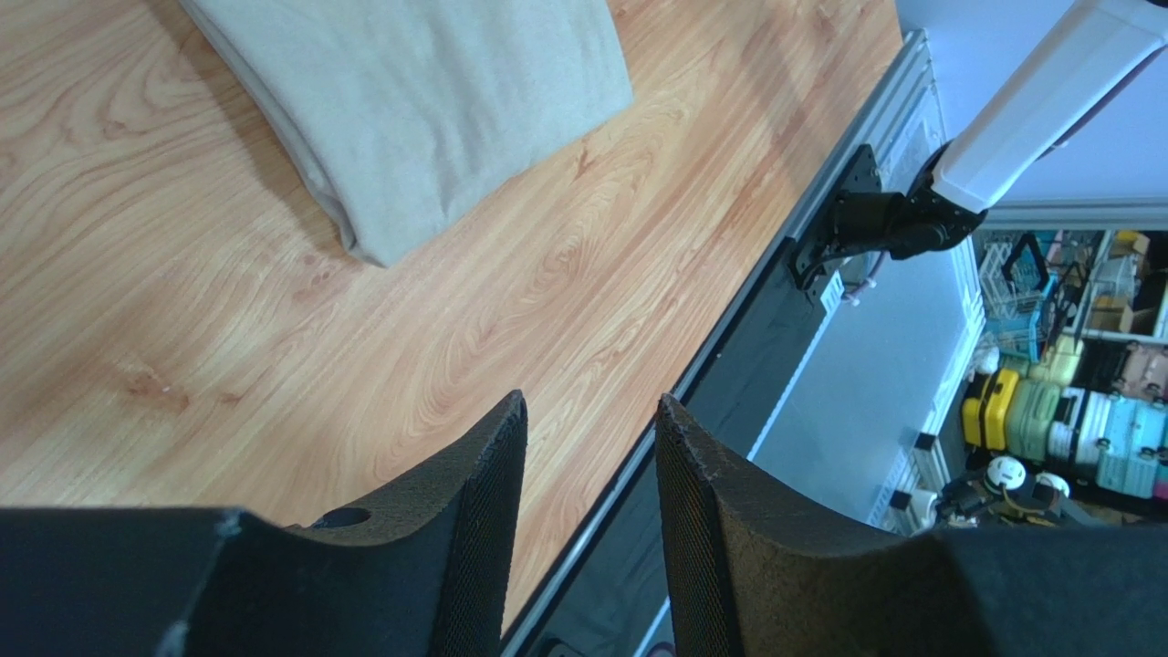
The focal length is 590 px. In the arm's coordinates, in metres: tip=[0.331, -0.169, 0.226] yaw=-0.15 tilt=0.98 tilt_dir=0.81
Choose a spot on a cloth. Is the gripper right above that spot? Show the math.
Cloth: pixel (420, 94)
Spot straight below the gripper: (326, 327)
Error right in the picture: about 0.050 m
Error up in the picture: about 0.126 m
Picture right, in the arm's axes = (cos(yaw), sin(yaw)) = (cos(-0.15), sin(-0.15)) = (0.989, -0.149)
Picture up, in the arm's axes = (-sin(yaw), cos(yaw)) = (0.149, 0.989)
Move = error right * picture right + error up * picture up = 0.050 * (0.989, -0.149) + 0.126 * (0.149, 0.989) = (0.068, 0.117) m
Goal = tip + move = (0.331, -0.169) + (0.068, 0.117) = (0.399, -0.052) m
Distance to move = sqrt(0.068^2 + 0.117^2) = 0.135 m
Lined up (within 0.02 m)? 0.135 >= 0.02, so no
